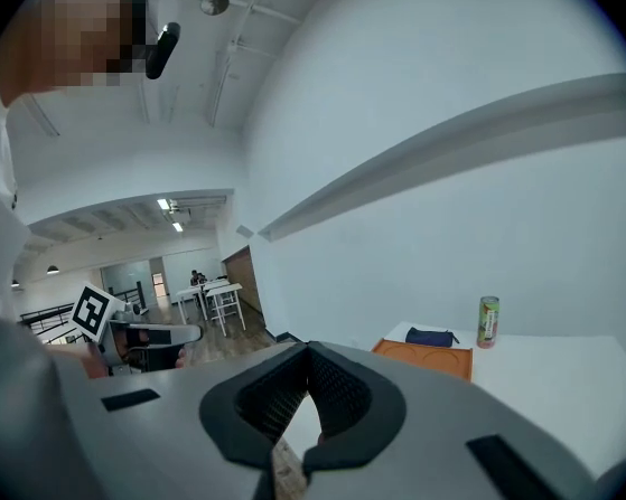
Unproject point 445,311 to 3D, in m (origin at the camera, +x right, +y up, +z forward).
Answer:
(0.619, -0.280, 0.645)

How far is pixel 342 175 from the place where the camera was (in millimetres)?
842

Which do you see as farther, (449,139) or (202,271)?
(202,271)

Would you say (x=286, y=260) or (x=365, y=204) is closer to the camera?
(x=365, y=204)

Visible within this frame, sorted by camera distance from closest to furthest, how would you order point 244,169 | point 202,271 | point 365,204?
point 365,204, point 244,169, point 202,271

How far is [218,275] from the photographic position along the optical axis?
5.122m

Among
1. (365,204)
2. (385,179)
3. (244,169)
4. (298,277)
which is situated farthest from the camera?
(244,169)

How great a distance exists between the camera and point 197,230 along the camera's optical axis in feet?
15.947

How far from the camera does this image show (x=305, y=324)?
174.5 cm

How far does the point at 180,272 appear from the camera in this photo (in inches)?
174.31

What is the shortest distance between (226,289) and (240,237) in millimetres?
1019

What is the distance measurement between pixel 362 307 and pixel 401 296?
0.311 m

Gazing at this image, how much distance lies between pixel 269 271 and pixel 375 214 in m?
1.588

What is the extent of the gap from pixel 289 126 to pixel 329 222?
0.821 m

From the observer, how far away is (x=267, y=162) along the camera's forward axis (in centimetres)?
155.6

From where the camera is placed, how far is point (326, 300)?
1.385 m

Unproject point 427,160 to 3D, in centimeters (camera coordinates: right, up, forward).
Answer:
(50.6, 40.3, 62.8)

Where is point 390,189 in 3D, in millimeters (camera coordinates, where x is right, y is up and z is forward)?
(397, 314, 809)

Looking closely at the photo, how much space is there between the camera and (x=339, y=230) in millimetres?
1151

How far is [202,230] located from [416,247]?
593.2 centimetres

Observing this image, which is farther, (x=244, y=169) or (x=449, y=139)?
(x=244, y=169)

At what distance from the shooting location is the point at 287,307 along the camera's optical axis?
206.2 centimetres

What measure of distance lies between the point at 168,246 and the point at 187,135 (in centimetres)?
409.5
